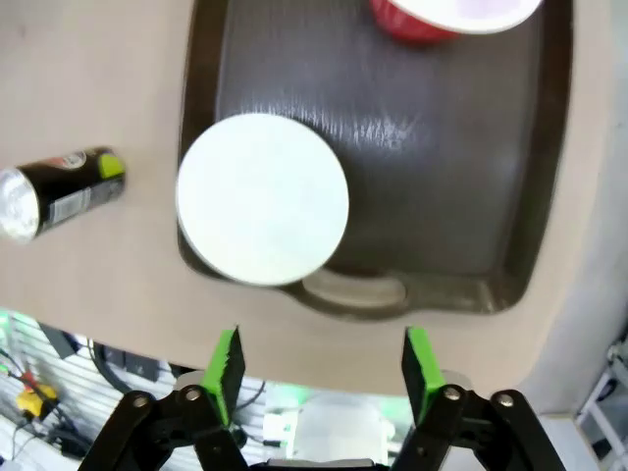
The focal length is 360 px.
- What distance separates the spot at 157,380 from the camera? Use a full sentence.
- The z-distance from the camera to the spot at 157,380 is 21.3 in.
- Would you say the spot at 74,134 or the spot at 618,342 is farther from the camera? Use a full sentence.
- Looking at the spot at 74,134 and the spot at 618,342, the one further back is the spot at 618,342.
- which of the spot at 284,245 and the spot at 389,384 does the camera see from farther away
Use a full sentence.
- Between the spot at 284,245 and the spot at 389,384, the object deeper in the scene is the spot at 389,384.
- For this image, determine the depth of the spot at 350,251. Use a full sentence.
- Relative to the camera, the spot at 350,251 sits at a depth of 11.4 in.
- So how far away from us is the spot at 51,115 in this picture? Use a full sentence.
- The z-distance from the camera to the spot at 51,115 is 10.4 in.
